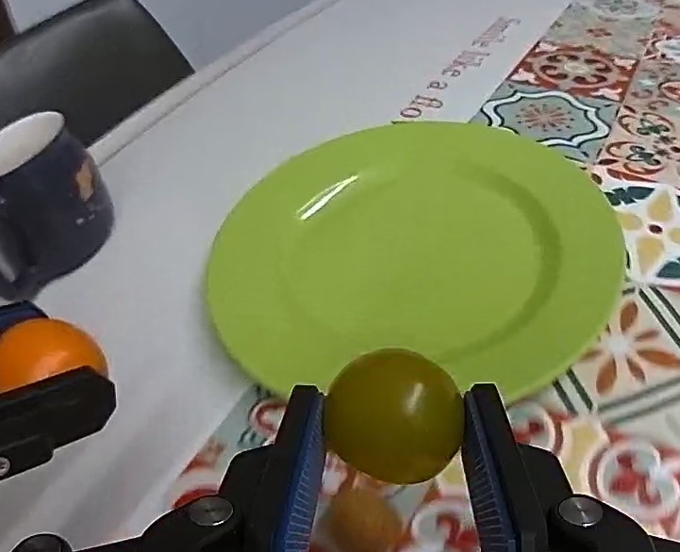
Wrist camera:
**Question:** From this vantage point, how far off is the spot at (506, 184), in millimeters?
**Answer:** 330 millimeters

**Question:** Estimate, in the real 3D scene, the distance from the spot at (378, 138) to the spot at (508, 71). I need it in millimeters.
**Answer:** 164 millimeters

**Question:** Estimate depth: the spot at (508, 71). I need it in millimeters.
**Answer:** 452 millimeters

